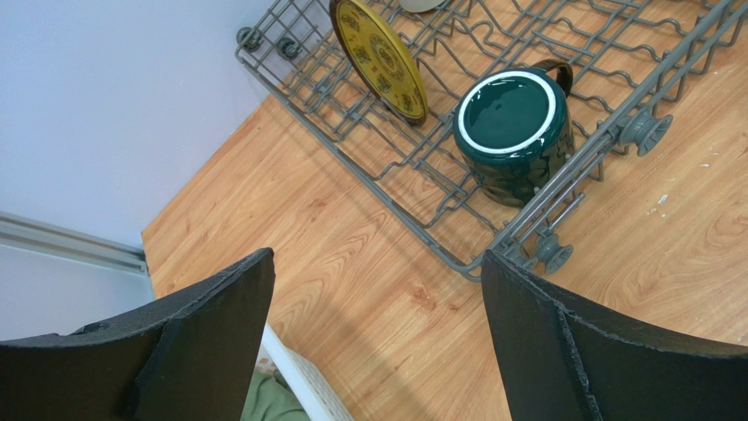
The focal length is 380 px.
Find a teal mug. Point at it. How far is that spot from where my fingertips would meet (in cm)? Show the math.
Where the fingertips would meet: pixel (377, 262), depth ~ 14.9 cm
Teal mug: pixel (512, 130), depth ~ 27.1 cm
Forward = object depth - fingertip depth = 27.1 - 14.9 = 12.2 cm
Right of the fingertips ~ 9.6 cm
Down from the fingertips ~ -7.9 cm
Total distance = sqrt(forward**2 + right**2 + down**2) = sqrt(12.2**2 + 9.6**2 + (-7.9)**2) = 17.4 cm
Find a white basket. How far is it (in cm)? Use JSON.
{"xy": [320, 402], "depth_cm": 25.9}
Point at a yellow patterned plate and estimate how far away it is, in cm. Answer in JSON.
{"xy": [375, 50], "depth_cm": 37.9}
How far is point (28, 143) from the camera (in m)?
0.478
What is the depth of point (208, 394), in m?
0.093
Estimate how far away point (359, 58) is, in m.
0.419
